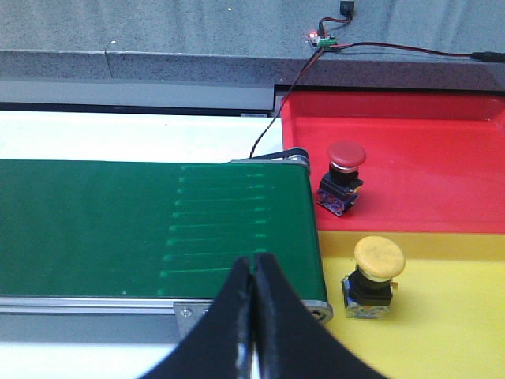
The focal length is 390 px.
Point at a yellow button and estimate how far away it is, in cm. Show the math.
Location: (379, 257)
Edges: (355, 257), (404, 257)
Apparent size = 404 - 355 = 49 px
Physical size ~ 3.7 cm
Depth = focal length * physical size / apparent size = 390 * 3.7 / 49 = 29.4 cm
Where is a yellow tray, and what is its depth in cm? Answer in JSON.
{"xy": [443, 331], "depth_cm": 33.1}
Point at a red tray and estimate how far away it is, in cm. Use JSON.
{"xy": [432, 173], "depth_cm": 47.9}
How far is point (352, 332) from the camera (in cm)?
33.0
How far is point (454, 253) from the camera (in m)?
0.38
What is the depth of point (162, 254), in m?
0.30
